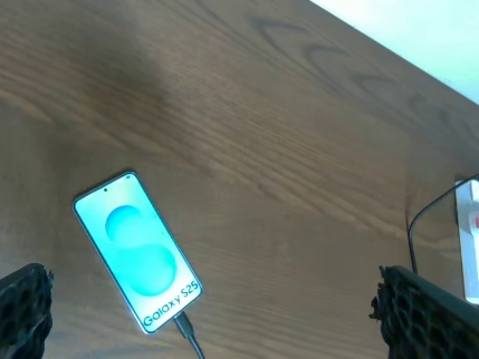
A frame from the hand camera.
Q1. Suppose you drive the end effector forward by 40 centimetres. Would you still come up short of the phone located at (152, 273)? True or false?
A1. False.

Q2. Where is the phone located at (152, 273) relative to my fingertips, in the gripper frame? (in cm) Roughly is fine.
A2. left by 6, down by 18 and forward by 20

